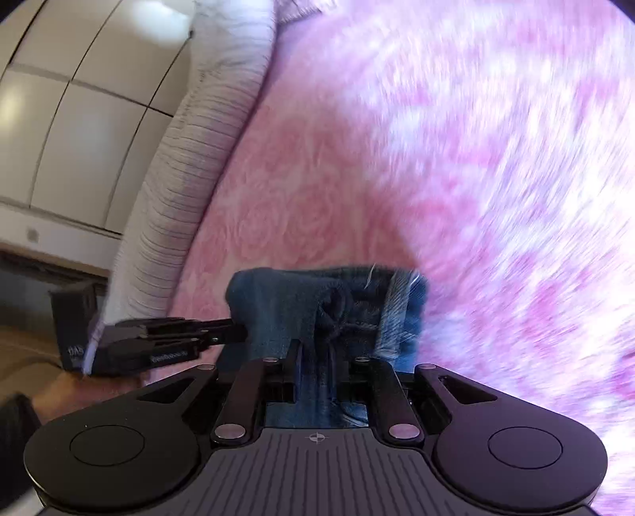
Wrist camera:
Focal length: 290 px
Operator: distance the surface at column 440, row 385 and the surface at column 222, row 261
Robot: 387 mm
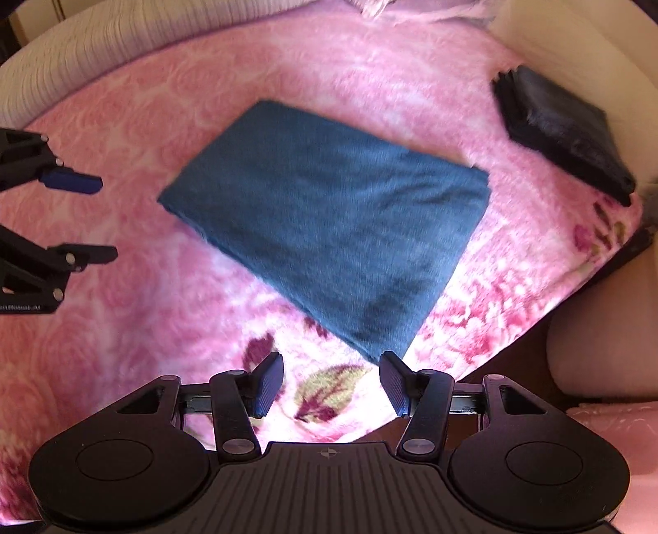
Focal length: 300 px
Operator: distance the surface at column 483, row 208 and the surface at column 545, row 380
Robot: 851 mm
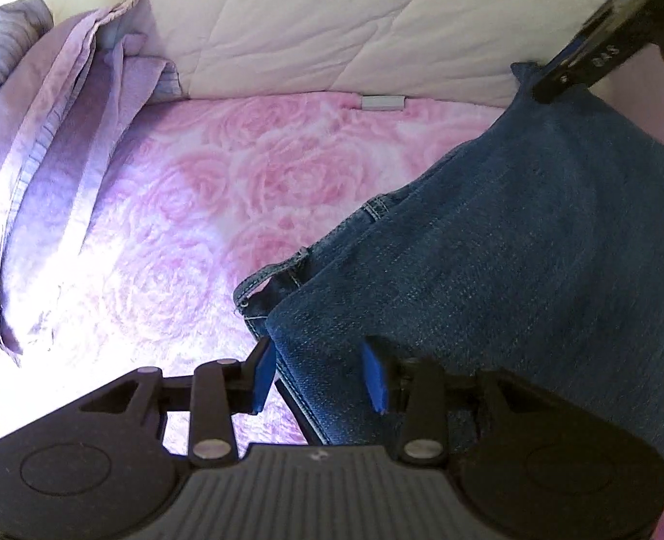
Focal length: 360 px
Operator: distance the surface at column 231, row 164 and the surface at column 55, row 360
Robot: 322 mm
